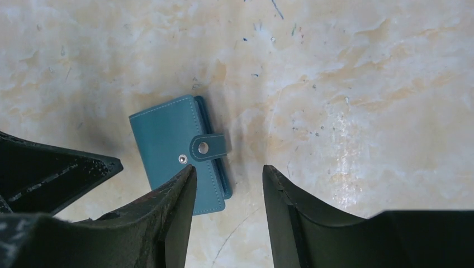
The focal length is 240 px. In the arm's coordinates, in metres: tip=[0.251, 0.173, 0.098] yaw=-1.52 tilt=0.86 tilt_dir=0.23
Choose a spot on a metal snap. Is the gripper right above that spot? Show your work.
Metal snap: at (203, 149)
Going straight down, the gripper lands at: (250, 154)
Error right in the picture ≈ -0.033 m
Error up in the picture ≈ 0.008 m
Picture right, in the arm's axes = (cos(yaw), sin(yaw)) = (cos(-1.52), sin(-1.52)) = (0.051, -0.999)
Picture up, in the arm's axes = (-sin(yaw), cos(yaw)) = (0.999, 0.051)
Move = error right × picture right + error up × picture up = -0.033 × (0.051, -0.999) + 0.008 × (0.999, 0.051) = (0.006, 0.033) m
Goal = tip + move = (0.251, 0.173) + (0.006, 0.033) = (0.257, 0.206) m
Length of the move = √(0.006² + 0.033²) = 0.034 m
Lined up (within 0.02 m)? 0.034 ≥ 0.02, so no
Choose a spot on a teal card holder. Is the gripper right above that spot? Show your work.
Teal card holder: at (178, 142)
Going straight down, the gripper lands at: (250, 154)
Error right in the picture ≈ -0.060 m
Error up in the picture ≈ 0.012 m
Picture right, in the arm's axes = (cos(yaw), sin(yaw)) = (cos(-1.52), sin(-1.52)) = (0.051, -0.999)
Picture up, in the arm's axes = (-sin(yaw), cos(yaw)) = (0.999, 0.051)
Move = error right × picture right + error up × picture up = -0.060 × (0.051, -0.999) + 0.012 × (0.999, 0.051) = (0.009, 0.061) m
Goal = tip + move = (0.251, 0.173) + (0.009, 0.061) = (0.260, 0.234) m
Length of the move = √(0.009² + 0.061²) = 0.062 m
Lined up (within 0.02 m)? 0.062 ≥ 0.02, so no
